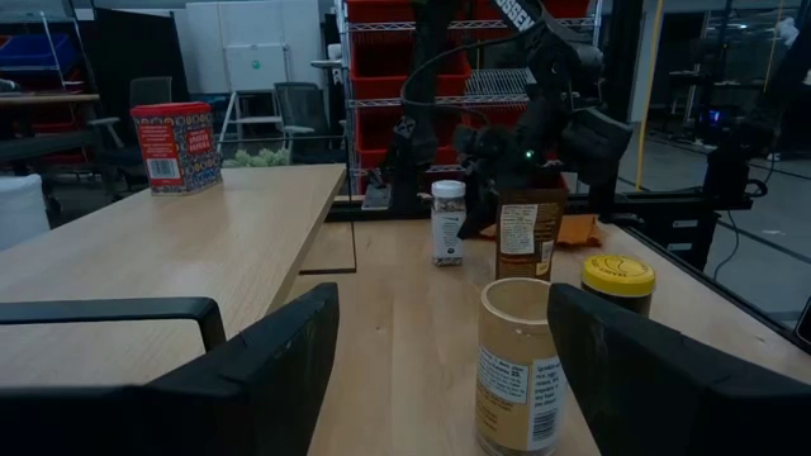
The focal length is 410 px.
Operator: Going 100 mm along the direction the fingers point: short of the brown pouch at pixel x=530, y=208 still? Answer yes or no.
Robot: Yes.
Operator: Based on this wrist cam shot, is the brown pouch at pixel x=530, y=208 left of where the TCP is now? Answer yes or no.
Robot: No.
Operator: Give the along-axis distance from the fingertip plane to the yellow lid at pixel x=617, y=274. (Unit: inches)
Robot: Approx. 6.6 in.
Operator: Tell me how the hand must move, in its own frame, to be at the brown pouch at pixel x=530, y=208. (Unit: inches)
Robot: 4.9 in to the right, then 3.0 in down, then 13.5 in forward.
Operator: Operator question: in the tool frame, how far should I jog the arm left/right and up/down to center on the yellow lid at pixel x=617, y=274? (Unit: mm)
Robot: 139 mm to the right, then 73 mm down.
